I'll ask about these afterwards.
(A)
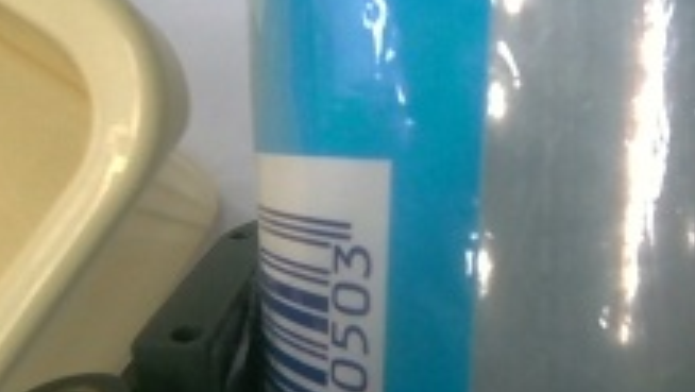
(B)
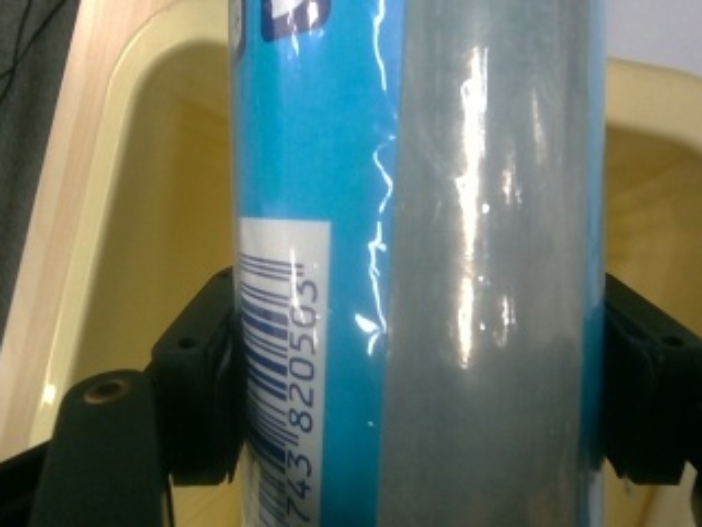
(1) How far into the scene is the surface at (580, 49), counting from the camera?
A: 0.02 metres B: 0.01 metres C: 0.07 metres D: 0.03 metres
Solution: C
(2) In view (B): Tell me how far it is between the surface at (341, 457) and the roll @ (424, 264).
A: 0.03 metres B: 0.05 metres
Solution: A
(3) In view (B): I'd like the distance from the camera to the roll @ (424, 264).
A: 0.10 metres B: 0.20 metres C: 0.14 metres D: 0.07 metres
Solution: D
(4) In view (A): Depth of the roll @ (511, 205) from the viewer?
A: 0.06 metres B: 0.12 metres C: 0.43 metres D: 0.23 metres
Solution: A
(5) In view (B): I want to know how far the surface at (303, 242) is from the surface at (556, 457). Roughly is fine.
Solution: 0.05 metres.
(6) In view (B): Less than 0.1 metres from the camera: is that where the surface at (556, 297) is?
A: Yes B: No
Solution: A
